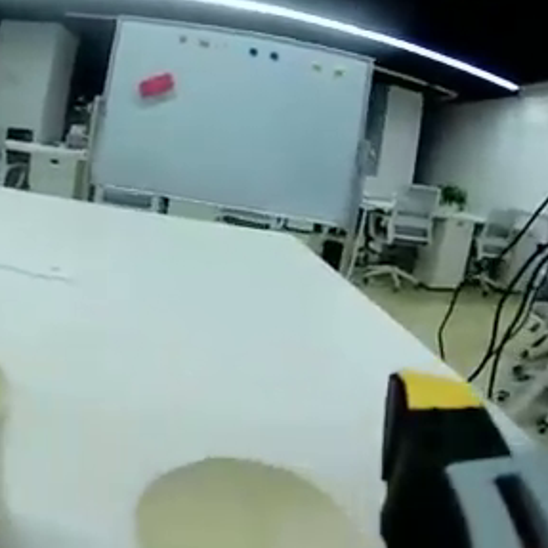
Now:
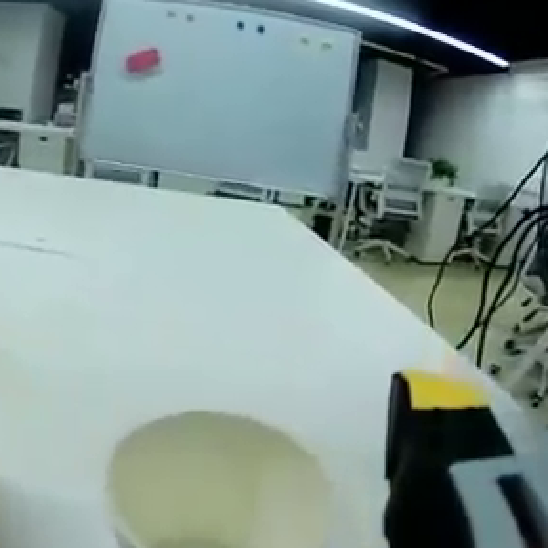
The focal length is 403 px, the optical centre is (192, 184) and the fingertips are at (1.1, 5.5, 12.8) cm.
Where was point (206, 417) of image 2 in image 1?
[231, 463]
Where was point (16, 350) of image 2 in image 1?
[27, 381]
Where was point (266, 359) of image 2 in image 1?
[277, 393]
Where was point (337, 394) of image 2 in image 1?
[346, 427]
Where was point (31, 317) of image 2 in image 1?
[43, 348]
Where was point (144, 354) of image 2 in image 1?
[156, 387]
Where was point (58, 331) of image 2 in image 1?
[70, 362]
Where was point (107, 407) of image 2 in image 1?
[121, 442]
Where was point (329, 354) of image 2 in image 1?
[340, 387]
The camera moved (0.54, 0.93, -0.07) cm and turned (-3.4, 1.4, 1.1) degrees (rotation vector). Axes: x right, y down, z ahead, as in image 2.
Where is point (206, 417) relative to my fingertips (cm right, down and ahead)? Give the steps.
Same point in image 1: (231, 463)
Lens distortion: too large to triangulate
Depth by eye ≈ 12.8 cm
Right of the camera ≈ 0.5 cm
Down from the camera ≈ 8.4 cm
Offset = (right, down, depth) − fingertips = (0.5, 8.4, 12.8) − (1.1, 5.5, 12.8) = (-0.6, 2.9, 0.0) cm
Is that point where the fingertips would close? no
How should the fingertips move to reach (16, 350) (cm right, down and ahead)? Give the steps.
Same point in image 1: (27, 381)
Lens distortion: too large to triangulate
Depth by eye ≈ 27.4 cm
Right of the camera ≈ -13.8 cm
Down from the camera ≈ 13.0 cm
Offset = (right, down, depth) − fingertips = (-13.8, 13.0, 27.4) − (1.1, 5.5, 12.8) = (-14.9, 7.5, 14.6) cm
Is that point where the fingertips would close? no
